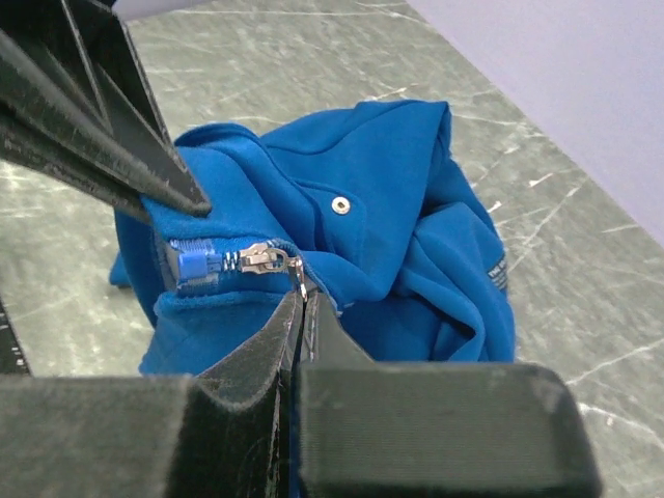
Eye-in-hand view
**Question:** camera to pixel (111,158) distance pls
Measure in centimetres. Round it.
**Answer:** 13

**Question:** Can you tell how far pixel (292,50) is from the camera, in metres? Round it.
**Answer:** 0.66

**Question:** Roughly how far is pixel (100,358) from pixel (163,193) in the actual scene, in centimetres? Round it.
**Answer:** 34

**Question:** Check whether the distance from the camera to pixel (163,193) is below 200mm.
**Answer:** Yes.

